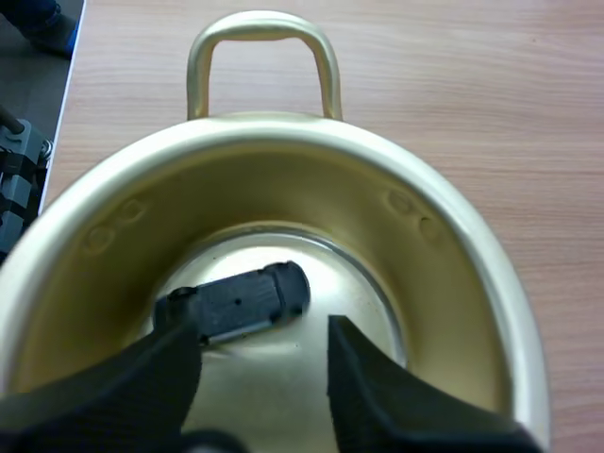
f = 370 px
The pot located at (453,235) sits one hundred twenty-five millimetres from the camera.
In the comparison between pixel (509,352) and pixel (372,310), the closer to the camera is pixel (509,352).
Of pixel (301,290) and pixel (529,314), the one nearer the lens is pixel (529,314).
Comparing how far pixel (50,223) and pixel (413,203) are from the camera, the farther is pixel (413,203).
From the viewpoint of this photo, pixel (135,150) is one hundred twenty-one millimetres away.
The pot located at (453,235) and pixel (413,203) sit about eighteen millimetres from each other.
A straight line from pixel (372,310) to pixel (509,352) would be seventy-four millimetres long.
